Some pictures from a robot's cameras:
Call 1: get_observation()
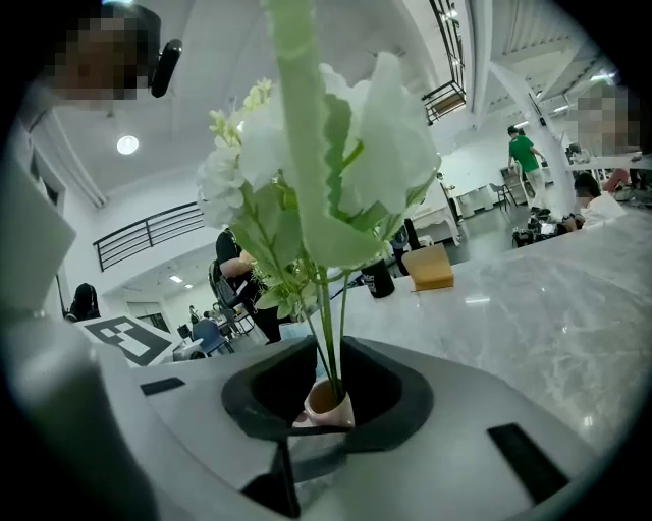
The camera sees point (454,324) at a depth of 221 mm.
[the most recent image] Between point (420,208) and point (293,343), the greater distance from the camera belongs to point (420,208).
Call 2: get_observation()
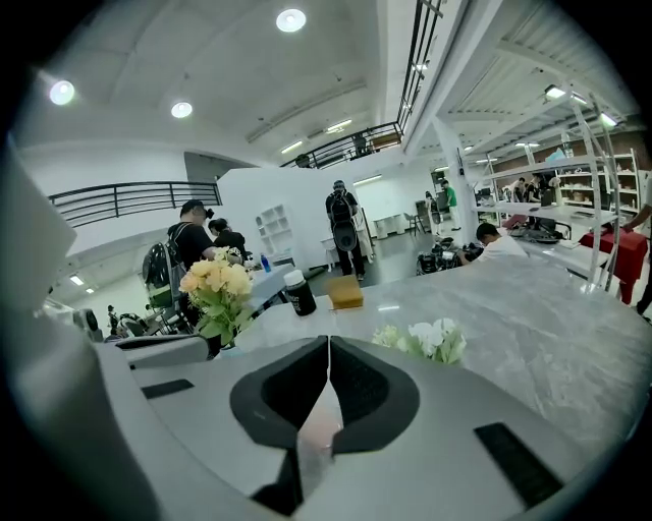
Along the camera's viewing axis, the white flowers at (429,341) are 167 mm out.
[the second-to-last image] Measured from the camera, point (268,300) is 236 mm away.
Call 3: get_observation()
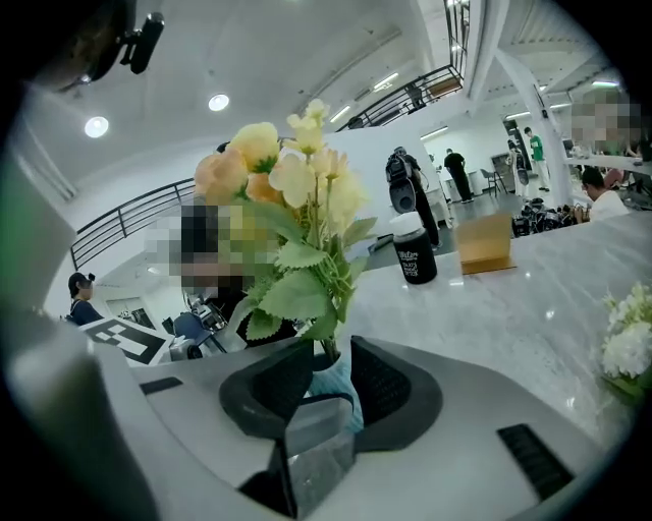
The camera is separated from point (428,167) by 2338 mm.
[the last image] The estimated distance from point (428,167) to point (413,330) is 3320 mm.
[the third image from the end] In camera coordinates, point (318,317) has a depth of 538 mm.
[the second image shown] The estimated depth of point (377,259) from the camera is 3324 mm.
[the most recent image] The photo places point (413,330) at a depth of 229 mm.
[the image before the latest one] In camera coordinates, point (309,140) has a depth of 4473 mm.
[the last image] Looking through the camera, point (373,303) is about 353 mm away.
